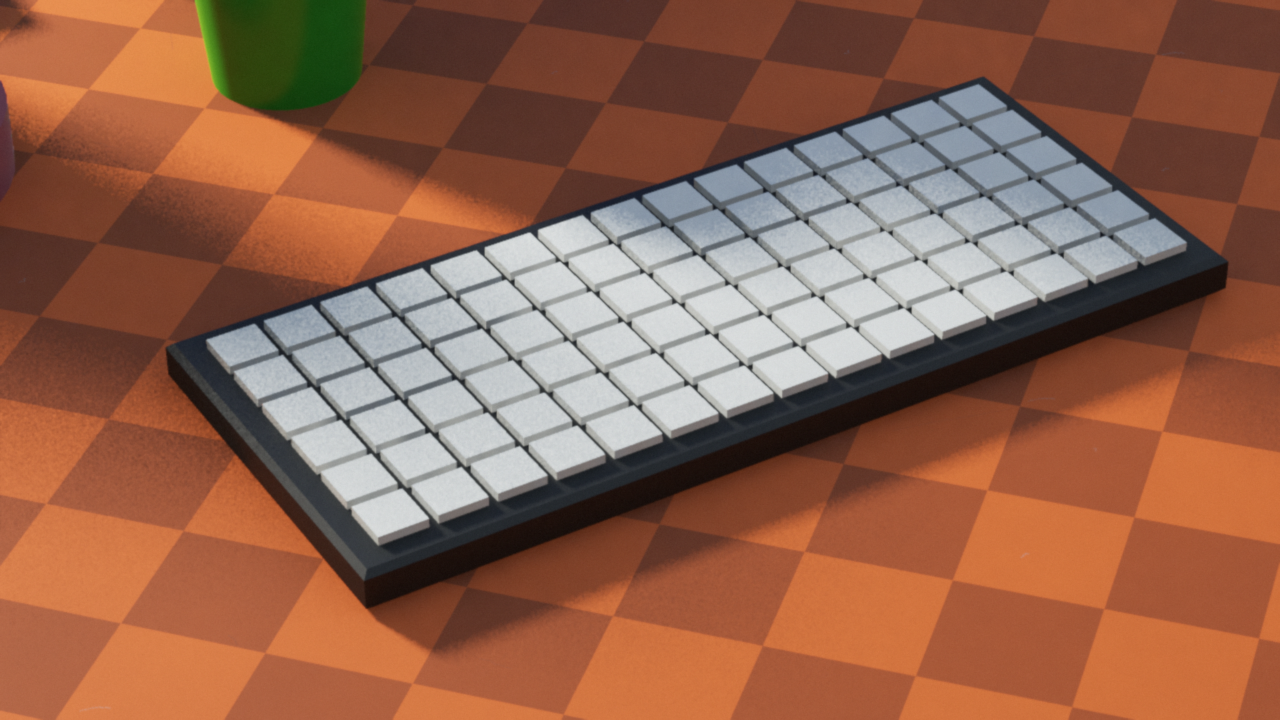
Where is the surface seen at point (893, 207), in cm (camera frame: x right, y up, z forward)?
(8.0, 4.8, 111.3)

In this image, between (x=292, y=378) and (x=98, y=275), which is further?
(x=98, y=275)

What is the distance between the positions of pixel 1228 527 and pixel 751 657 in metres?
0.148

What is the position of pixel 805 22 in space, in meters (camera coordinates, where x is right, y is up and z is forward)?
(0.058, 0.118, 1.241)

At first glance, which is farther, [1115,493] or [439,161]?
[439,161]

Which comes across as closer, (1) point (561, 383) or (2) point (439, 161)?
(1) point (561, 383)

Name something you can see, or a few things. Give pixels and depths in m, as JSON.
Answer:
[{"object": "keyboard", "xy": [680, 333], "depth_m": 1.058}]

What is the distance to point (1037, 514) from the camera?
3.323 feet

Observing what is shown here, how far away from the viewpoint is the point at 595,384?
40.82 inches

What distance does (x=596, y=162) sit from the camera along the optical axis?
1.167 metres

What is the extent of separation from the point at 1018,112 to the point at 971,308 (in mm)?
120

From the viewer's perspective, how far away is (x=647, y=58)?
1.222m

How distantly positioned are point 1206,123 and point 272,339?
333mm

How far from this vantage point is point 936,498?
1019mm

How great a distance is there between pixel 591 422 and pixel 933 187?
0.538 ft

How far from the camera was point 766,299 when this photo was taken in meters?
1.072

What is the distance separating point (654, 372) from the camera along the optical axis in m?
1.041

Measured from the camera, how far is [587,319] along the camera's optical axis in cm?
106.4
